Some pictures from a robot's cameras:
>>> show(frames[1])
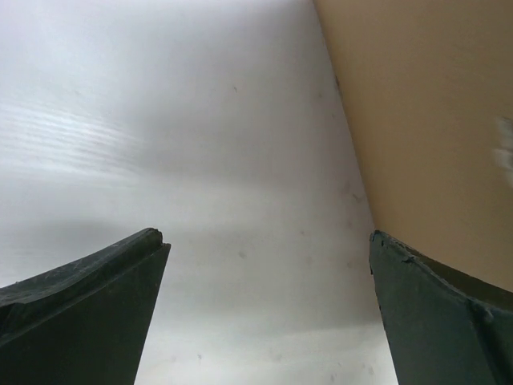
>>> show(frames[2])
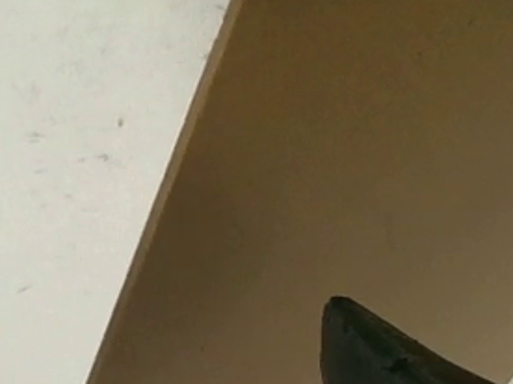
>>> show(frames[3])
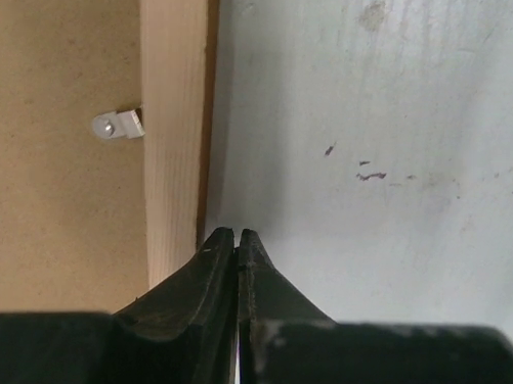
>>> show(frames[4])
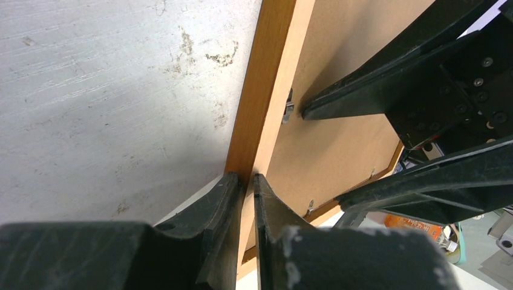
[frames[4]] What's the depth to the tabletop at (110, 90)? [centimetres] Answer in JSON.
{"result_cm": 9.2}
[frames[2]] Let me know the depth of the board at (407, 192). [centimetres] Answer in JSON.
{"result_cm": 18.1}
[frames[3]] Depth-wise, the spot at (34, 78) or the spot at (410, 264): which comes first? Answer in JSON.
{"result": "spot at (34, 78)"}
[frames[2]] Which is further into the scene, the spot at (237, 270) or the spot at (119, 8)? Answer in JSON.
{"result": "spot at (119, 8)"}
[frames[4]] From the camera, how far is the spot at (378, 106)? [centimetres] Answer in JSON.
{"result_cm": 18.5}
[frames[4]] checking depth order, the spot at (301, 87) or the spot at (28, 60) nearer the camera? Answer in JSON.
{"result": "spot at (28, 60)"}
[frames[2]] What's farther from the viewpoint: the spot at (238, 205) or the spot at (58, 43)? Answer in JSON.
{"result": "spot at (58, 43)"}
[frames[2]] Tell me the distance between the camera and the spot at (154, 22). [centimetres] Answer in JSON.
{"result_cm": 47.2}
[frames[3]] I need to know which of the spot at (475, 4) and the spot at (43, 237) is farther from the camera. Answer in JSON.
{"result": "spot at (43, 237)"}
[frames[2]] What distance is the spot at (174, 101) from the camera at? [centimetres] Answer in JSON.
{"result_cm": 47.7}
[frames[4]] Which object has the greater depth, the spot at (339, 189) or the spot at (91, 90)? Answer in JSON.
{"result": "spot at (339, 189)"}
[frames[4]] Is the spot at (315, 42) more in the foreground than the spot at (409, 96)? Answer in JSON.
{"result": true}
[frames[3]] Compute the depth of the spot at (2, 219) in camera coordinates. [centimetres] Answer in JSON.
{"result_cm": 15.4}
